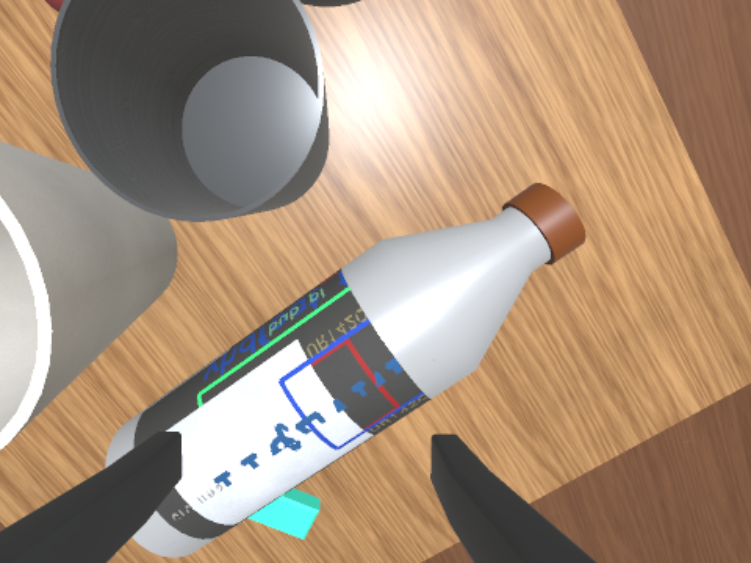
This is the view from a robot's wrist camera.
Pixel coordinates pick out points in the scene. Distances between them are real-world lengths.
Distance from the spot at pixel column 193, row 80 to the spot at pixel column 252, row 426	5.5 inches
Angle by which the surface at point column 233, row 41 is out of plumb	1 degree
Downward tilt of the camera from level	77 degrees
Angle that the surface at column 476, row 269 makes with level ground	31 degrees
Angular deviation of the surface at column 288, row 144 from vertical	90 degrees
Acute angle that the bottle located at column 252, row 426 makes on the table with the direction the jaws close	36 degrees
